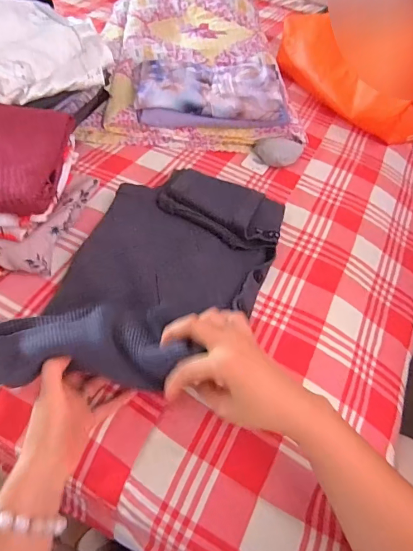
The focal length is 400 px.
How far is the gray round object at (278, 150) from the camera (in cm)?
79.7
